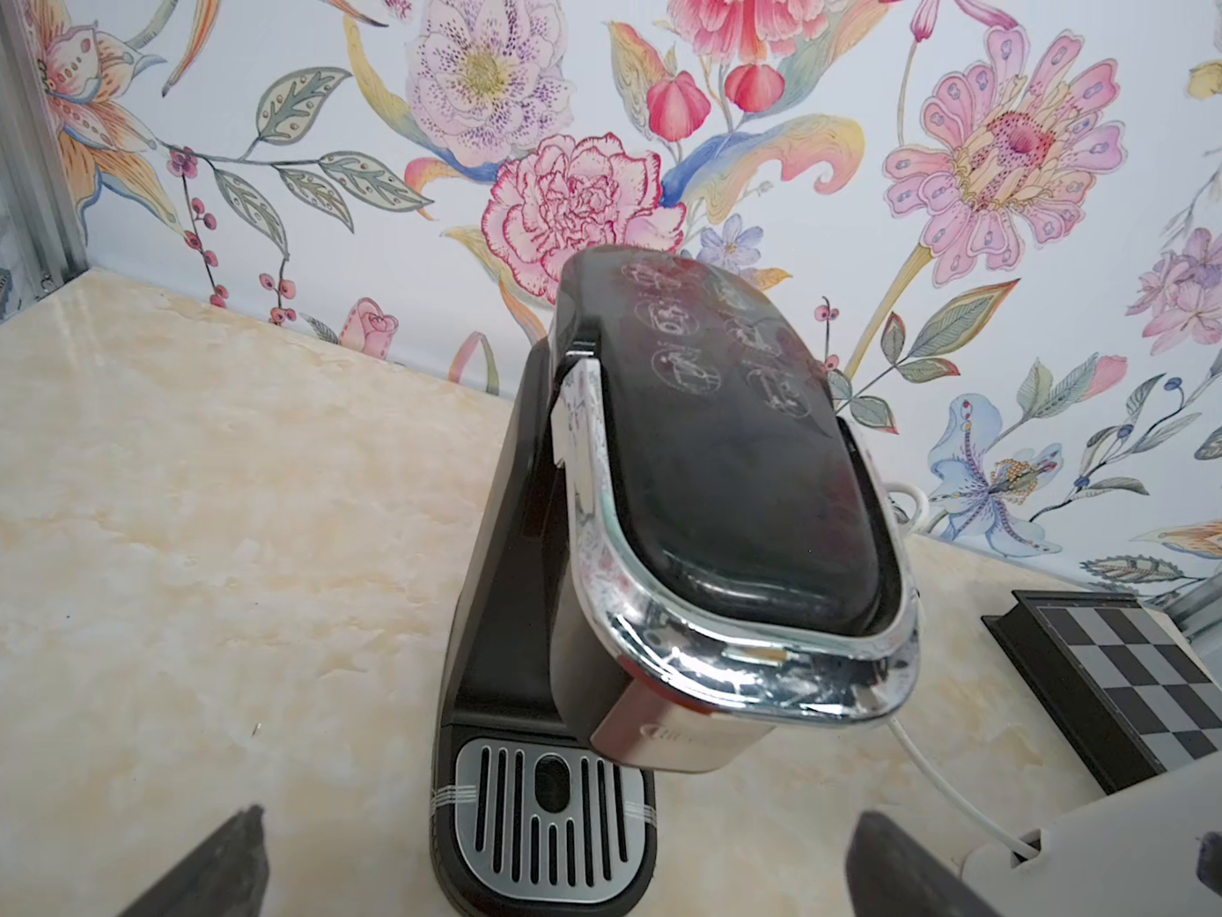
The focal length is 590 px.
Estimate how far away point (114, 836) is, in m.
0.26
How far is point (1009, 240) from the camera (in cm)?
45.2
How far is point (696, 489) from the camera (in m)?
0.15
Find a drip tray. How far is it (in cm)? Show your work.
Position in the image: (553, 812)
Edges: (454, 811), (650, 836)
Apparent span = √((650 − 454)² + (836 − 811)²) = 198 px
Physical span ≈ 10.0 cm
Depth = focal length × physical span / apparent span = 590 × 10.0 / 198 = 29.8 cm
